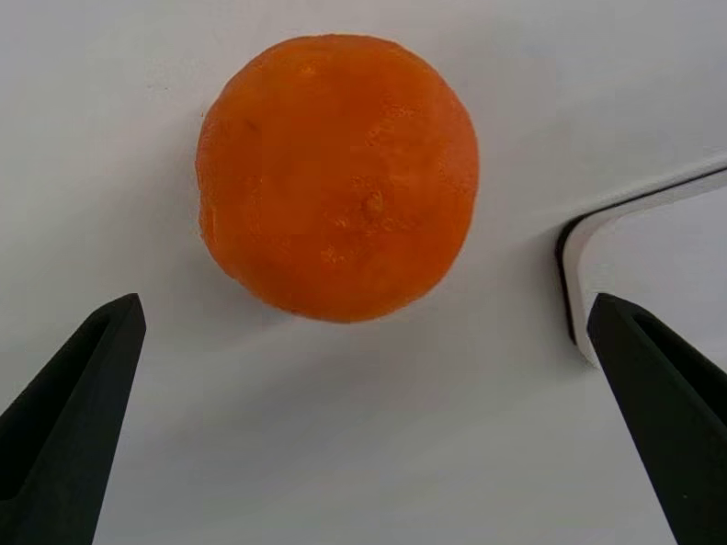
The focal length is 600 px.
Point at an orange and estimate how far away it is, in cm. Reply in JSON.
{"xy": [338, 178], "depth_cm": 12.5}
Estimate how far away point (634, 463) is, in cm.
25.3
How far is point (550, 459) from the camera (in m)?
0.247
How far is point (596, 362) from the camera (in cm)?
22.7
